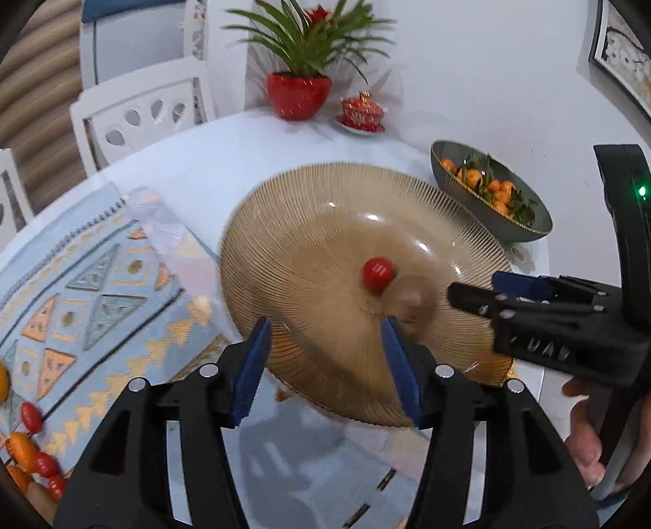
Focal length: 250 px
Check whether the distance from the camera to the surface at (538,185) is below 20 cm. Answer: No
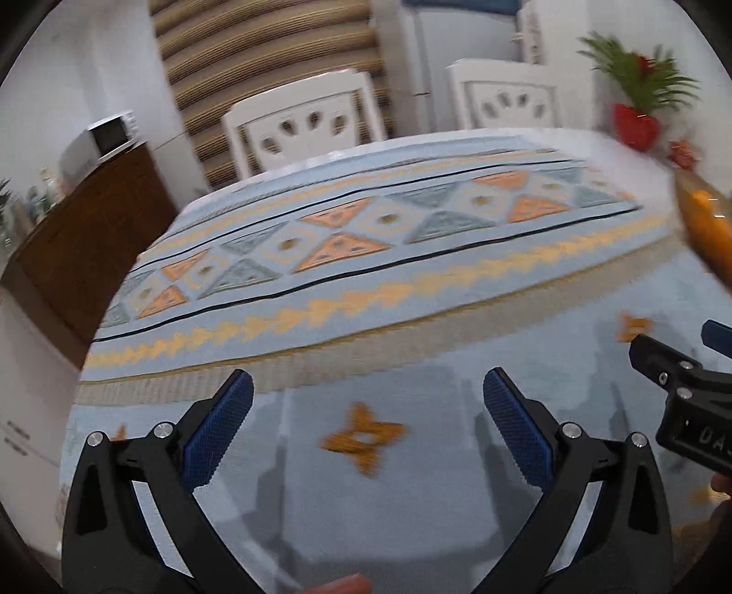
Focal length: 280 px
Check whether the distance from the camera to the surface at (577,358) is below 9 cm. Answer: No
